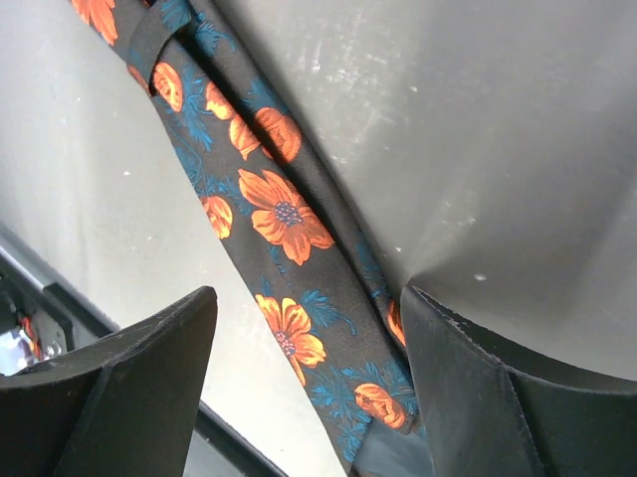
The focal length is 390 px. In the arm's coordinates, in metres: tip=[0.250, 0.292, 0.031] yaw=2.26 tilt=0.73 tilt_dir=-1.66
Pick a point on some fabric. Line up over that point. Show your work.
Fabric: pixel (282, 219)
Spot straight below the gripper: (328, 279)
Error right in the image ≈ -0.021 m
Error up in the image ≈ 0.023 m
Image right, in the arm's axes = (cos(yaw), sin(yaw)) = (cos(2.26), sin(2.26)) = (-0.636, 0.772)
Image up, in the arm's axes = (-sin(yaw), cos(yaw)) = (-0.772, -0.636)
Move = error right * image right + error up * image up = -0.021 * (-0.636, 0.772) + 0.023 * (-0.772, -0.636) = (-0.004, -0.031) m
New position = tip + move = (0.250, 0.292) + (-0.004, -0.031) = (0.246, 0.261) m
Length of the move = sqrt((-0.004)^2 + (-0.031)^2) = 0.031 m
Lined up already (within 0.02 m)? 0.031 >= 0.02, so no
